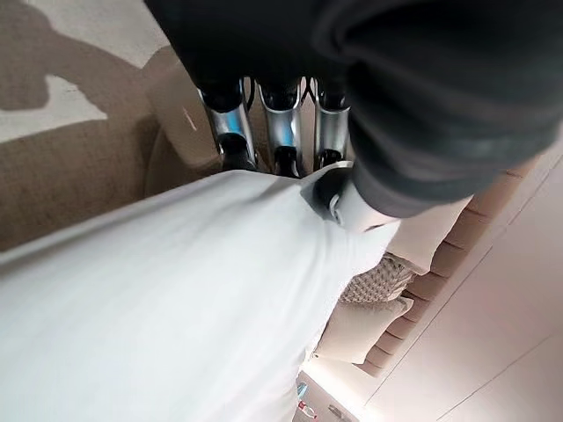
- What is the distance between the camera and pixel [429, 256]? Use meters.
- About 1.016 meters
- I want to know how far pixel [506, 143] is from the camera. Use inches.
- About 4.8 inches
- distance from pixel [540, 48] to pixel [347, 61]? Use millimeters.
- About 72 millimeters
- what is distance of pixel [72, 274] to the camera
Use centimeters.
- About 15.0 centimeters
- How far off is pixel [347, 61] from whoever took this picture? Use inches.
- About 5.2 inches
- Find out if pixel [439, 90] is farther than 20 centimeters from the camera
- No
